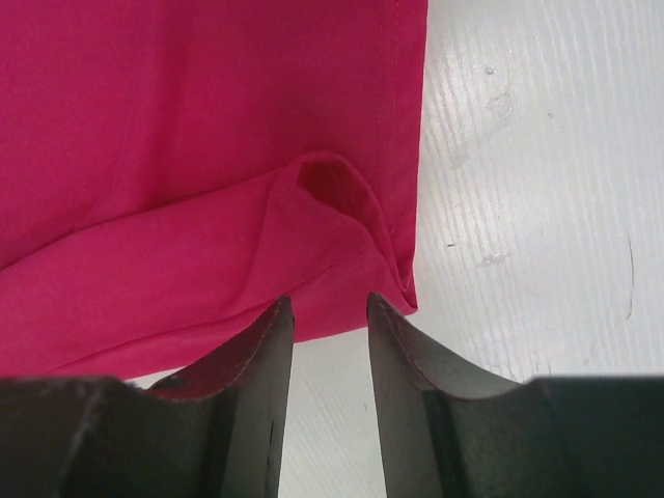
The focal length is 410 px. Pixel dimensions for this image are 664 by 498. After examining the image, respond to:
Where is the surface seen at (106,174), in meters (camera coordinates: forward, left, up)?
(0.202, 0.114, 0.040)

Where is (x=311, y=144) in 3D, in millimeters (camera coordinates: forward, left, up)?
(194, 10, 53)

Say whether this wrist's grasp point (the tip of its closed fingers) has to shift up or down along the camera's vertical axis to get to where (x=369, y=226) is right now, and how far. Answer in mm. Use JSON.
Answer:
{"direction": "up", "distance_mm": 32}

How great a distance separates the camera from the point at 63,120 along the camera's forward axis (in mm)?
193

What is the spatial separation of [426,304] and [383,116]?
0.104 metres

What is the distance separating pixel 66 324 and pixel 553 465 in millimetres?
272

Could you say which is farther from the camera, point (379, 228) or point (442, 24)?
point (379, 228)

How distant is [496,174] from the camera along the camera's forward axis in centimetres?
19.4

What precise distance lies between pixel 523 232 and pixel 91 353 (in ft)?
0.850

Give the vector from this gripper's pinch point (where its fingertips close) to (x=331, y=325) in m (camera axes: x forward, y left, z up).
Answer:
(0.076, 0.000, -0.022)

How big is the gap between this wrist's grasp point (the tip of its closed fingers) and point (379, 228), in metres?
0.067

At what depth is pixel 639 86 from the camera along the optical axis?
0.573 ft

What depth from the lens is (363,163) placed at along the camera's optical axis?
19.5 centimetres

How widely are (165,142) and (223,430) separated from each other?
0.171 metres

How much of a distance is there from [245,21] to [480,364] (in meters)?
0.218

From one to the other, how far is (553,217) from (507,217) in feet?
0.073

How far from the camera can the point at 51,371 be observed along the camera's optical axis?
253 millimetres

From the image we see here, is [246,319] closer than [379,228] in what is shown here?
No

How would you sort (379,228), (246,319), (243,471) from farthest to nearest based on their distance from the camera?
1. (246,319)
2. (379,228)
3. (243,471)

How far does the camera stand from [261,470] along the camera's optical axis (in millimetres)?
90

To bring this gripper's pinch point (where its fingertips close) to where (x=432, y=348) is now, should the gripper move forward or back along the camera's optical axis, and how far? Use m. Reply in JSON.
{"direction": "back", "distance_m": 0.056}

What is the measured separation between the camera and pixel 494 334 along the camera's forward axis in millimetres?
230

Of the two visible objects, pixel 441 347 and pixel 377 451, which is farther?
pixel 377 451

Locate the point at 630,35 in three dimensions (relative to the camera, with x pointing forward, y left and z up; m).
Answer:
(0.167, -0.124, 0.091)

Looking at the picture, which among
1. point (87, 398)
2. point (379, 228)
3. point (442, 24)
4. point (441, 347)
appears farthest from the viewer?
point (379, 228)

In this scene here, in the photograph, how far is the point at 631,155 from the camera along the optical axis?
0.611 ft

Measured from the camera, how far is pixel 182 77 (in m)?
0.181
